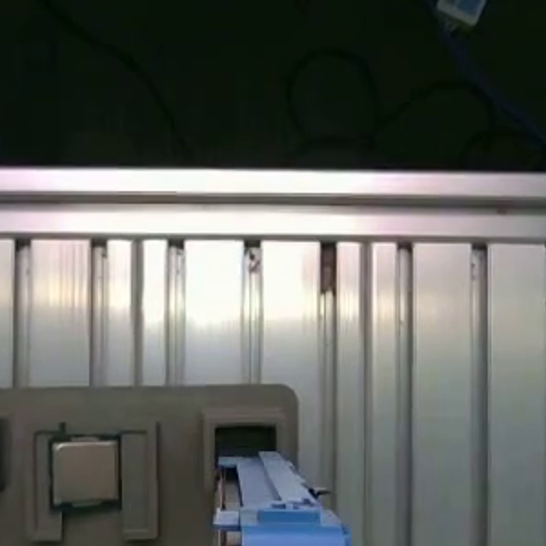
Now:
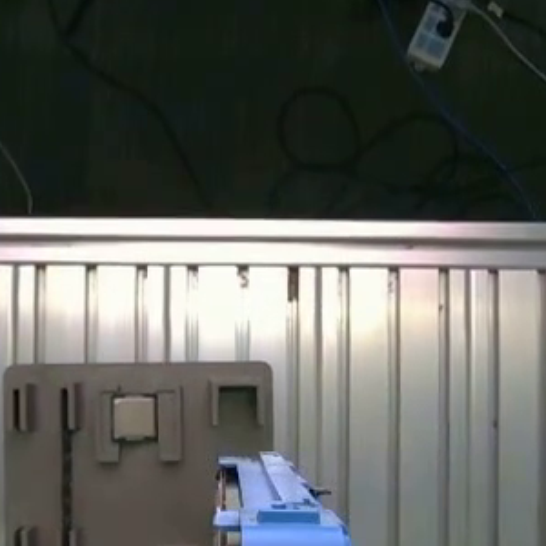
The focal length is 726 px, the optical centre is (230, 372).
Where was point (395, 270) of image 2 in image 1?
[482, 246]
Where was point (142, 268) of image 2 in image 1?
[100, 243]
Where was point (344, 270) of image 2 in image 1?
[406, 246]
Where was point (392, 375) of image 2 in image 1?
[476, 405]
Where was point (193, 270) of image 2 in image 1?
[177, 246]
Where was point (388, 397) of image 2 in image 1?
[470, 438]
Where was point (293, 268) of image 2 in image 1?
[329, 243]
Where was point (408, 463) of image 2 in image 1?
[500, 537]
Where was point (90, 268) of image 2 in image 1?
[20, 243]
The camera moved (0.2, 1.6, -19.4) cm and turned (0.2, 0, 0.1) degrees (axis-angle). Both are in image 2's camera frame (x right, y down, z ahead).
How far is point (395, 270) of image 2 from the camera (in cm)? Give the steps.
Match in image 1: (482, 246)
Lens distortion: small
With the camera's turn undone = (482, 246) rotated by (-0.2, 0, -0.1) degrees = (482, 248)
Parallax in x = 482 − 395 = 87 px
Pixels from centre = 482 − 230 = 252 px
Depth = (focal length × move right − pixels from centre × move ahead) / parallax = (726 × 0.2 − 252 × (-19.4)) / 87 = (145.2 − (-4888.8)) / 87 = 5034 / 87 = 57.9 cm
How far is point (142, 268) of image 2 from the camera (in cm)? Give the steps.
Match in image 1: (100, 243)
Lens distortion: small
With the camera's turn undone = (100, 243) rotated by (-0.2, 0, -0.1) degrees = (100, 246)
Parallax in x = 100 − 142 = -42 px
Pixels from centre = 100 − 230 = -130 px
Depth = (focal length × move right − pixels from centre × move ahead) / parallax = (726 × 0.2 − (-130) × (-19.4)) / (-42) = (145.2 − 2522) / (-42) = -2376.8 / (-42) = 56.6 cm
